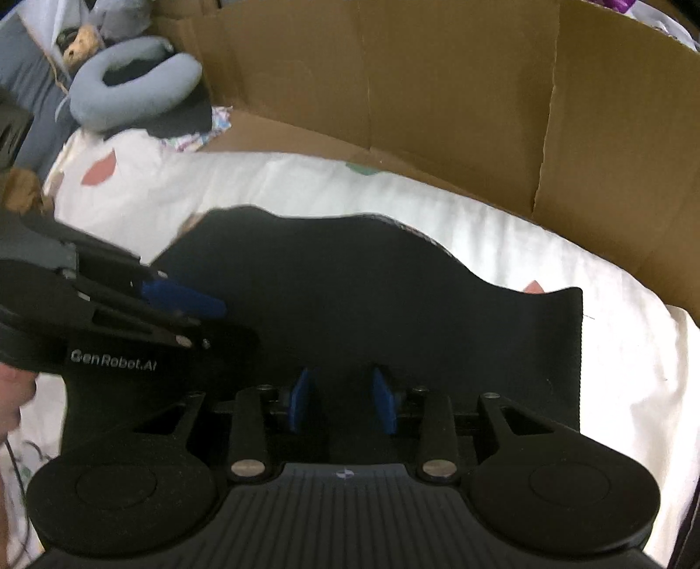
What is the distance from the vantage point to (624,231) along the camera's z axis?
201mm

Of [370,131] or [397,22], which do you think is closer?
[397,22]

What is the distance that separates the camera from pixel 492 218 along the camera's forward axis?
0.26 meters

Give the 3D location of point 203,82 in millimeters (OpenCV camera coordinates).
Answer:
(-271, -399, 468)

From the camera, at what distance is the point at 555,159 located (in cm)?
21.7

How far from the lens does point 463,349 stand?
188 mm

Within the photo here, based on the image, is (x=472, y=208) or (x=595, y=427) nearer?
(x=595, y=427)

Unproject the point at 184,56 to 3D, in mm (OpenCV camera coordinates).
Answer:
(-292, -429, 409)

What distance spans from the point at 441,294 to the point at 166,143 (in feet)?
1.58

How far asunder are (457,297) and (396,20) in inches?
10.02

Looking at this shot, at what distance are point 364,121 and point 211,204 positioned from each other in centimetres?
20.1

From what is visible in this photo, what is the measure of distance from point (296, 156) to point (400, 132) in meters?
0.12

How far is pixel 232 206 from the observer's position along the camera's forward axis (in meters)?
0.32

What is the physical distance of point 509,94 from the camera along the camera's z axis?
0.21m

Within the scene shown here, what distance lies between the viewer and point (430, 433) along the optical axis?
0.07m

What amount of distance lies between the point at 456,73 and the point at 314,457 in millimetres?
305

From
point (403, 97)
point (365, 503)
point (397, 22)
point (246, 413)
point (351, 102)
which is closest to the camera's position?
point (365, 503)

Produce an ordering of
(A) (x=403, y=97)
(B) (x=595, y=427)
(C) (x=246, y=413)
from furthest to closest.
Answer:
(A) (x=403, y=97) > (B) (x=595, y=427) > (C) (x=246, y=413)

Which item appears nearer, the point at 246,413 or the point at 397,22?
the point at 246,413

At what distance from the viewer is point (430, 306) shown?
0.20 metres

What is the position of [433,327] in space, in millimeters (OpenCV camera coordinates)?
(53, 19, 198)

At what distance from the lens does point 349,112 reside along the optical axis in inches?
13.99

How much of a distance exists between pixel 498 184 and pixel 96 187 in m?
0.53
